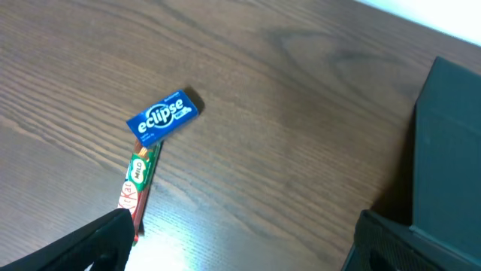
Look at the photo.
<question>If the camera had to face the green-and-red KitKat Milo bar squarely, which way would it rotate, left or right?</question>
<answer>Left.</answer>
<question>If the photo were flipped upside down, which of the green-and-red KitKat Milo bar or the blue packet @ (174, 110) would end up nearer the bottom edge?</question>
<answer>The blue packet.</answer>
